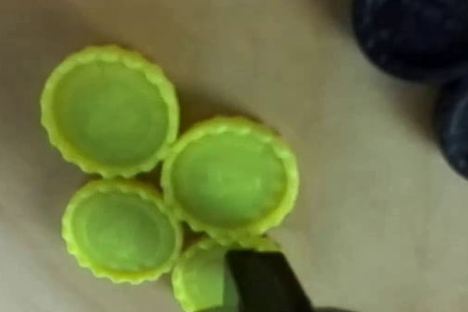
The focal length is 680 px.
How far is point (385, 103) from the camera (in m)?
0.146
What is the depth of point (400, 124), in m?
0.148
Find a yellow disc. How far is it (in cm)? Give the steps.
Position in the image: (119, 227)
Edge pixels: (64, 214), (181, 246)
Span in pixels = √((181 − 64)² + (246 − 214)²) = 121 px
True span ≈ 3.0 cm
Depth = focal length × true span ÷ span in pixels = 680 × 3.0 ÷ 121 = 16.9 cm
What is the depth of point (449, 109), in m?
0.138
